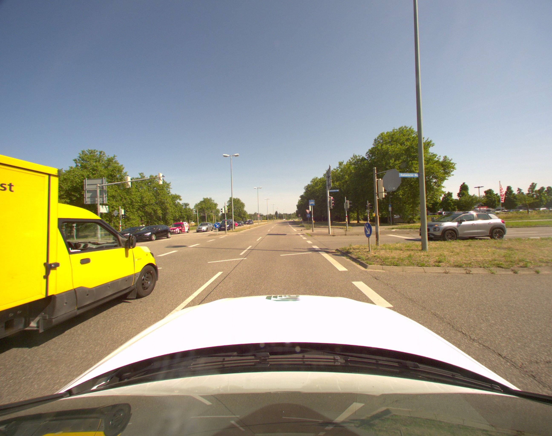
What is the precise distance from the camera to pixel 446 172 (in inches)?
1198

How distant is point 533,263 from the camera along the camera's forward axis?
5520mm

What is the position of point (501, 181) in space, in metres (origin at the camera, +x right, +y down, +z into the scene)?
(43.33, -6.85, 40.38)

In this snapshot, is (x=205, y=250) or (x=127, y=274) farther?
(x=205, y=250)

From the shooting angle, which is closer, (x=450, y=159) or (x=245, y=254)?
(x=245, y=254)

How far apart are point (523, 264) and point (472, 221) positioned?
24.3ft

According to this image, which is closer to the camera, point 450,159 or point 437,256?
point 437,256

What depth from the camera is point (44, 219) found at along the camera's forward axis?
2.45 m

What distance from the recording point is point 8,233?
191 cm

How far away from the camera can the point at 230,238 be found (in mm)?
16903

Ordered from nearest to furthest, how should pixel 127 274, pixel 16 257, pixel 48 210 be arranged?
1. pixel 16 257
2. pixel 48 210
3. pixel 127 274

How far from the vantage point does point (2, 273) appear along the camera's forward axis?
1.99 meters

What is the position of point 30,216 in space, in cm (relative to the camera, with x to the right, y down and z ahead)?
(-295, -1, 245)

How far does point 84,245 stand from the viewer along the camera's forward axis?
3503 millimetres

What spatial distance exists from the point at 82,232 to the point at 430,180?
123 ft

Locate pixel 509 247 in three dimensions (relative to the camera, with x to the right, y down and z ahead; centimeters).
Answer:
(895, 117, 805)

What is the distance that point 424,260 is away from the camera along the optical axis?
20.5 ft

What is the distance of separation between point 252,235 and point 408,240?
12576 mm

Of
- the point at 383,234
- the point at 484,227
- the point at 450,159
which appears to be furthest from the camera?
the point at 450,159

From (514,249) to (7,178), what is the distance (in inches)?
496

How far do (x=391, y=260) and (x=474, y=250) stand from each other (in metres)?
3.94

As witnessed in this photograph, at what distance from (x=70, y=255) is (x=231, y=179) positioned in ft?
84.6

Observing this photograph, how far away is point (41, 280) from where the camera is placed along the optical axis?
7.81ft
